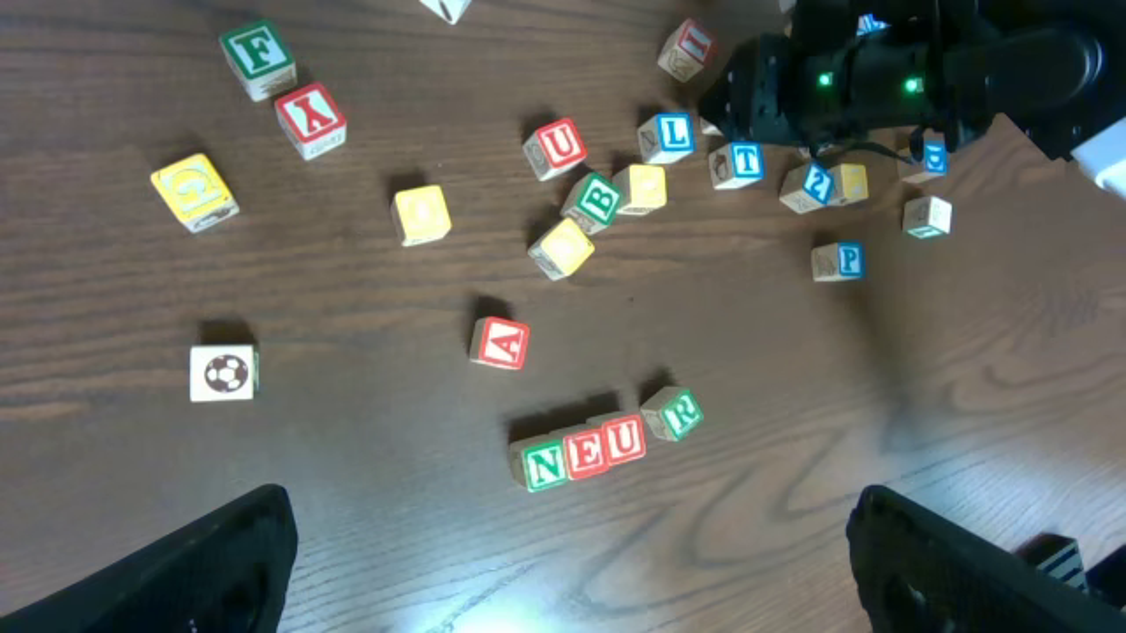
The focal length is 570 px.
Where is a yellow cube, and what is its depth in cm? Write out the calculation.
Position in the image: (419, 213)
Endpoints: (414, 188), (427, 241)
Apparent size = √((427 - 414)² + (241 - 188)²) = 55 px
Actual size ≈ 3.4 cm
Depth = focal length · actual size / apparent size = 570 · 3.4 / 55 = 35.2 cm
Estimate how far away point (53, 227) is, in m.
0.31
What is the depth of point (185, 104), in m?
0.34
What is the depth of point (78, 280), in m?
0.32
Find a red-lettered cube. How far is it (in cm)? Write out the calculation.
Position in the image: (498, 349)
Endpoints: (474, 337), (527, 349)
Apparent size = √((527 - 474)² + (349 - 337)²) = 54 px
Actual size ≈ 3.6 cm
Depth = focal length · actual size / apparent size = 570 · 3.6 / 54 = 38.0 cm
